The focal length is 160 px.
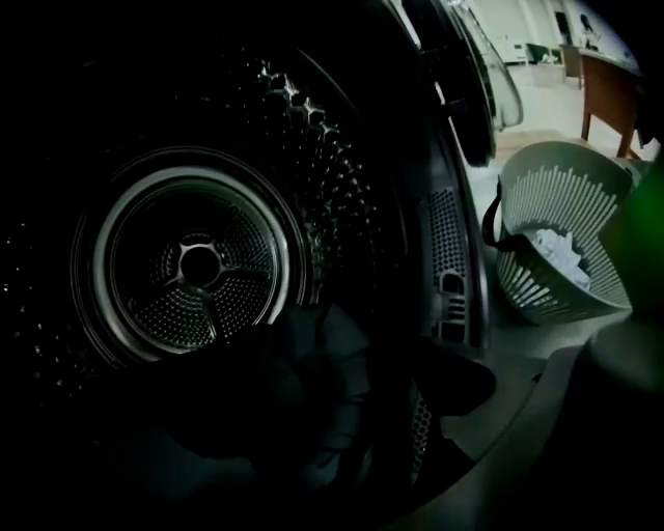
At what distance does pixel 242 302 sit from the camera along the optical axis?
0.366m

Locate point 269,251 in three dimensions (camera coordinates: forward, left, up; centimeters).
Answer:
(43.4, 19.4, 3.8)

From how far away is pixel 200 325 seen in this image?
11.13 inches

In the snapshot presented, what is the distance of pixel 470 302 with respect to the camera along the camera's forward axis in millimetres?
132

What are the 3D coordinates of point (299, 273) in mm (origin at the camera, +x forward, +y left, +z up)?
(471, 112, -26)

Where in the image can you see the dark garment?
(322,379)

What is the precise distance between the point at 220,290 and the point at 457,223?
477 mm

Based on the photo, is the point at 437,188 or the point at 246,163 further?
the point at 246,163

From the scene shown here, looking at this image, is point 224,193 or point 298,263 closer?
point 224,193

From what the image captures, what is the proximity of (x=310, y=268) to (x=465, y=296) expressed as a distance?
41.1cm

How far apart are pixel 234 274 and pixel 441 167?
0.462 metres

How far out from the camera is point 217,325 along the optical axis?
31.0 cm

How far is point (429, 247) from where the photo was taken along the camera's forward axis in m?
0.167

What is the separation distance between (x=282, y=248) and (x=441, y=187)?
0.411m

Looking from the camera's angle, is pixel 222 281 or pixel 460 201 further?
pixel 222 281

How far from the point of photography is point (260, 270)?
0.414 meters

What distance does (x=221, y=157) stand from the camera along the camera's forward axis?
0.296 m

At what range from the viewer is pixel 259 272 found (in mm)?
411
